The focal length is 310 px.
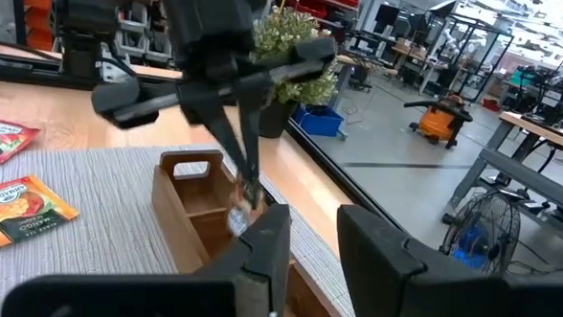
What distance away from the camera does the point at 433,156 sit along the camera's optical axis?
127.98 inches

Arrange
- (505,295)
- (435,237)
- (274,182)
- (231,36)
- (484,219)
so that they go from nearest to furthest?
(505,295) < (231,36) < (274,182) < (484,219) < (435,237)

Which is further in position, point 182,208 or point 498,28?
point 498,28

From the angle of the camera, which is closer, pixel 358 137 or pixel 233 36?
pixel 233 36

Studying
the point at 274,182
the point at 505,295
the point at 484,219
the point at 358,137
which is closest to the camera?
the point at 505,295

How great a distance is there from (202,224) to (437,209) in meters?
2.376

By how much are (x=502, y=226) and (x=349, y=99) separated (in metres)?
2.782

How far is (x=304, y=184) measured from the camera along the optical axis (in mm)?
481

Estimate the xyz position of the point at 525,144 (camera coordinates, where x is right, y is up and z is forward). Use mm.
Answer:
(1944, 114, 2423)

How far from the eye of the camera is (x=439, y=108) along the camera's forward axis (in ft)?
11.680

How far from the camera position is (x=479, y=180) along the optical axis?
2470 millimetres

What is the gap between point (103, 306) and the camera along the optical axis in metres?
0.035

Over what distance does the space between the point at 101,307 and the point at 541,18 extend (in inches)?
212.98

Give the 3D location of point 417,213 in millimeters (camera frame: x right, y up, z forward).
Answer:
(961, -384, 2166)

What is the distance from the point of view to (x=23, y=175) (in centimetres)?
32.2

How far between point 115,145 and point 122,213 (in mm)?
140

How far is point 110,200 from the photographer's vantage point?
12.99 inches

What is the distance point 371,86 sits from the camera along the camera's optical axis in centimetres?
513.7

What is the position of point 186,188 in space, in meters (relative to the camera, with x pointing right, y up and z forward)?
(-0.109, -0.034, 0.356)

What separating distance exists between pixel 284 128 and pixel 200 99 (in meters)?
0.376

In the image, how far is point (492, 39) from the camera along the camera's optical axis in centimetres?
411.1

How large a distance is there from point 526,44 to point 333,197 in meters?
4.967

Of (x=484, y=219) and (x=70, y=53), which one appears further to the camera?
(x=484, y=219)
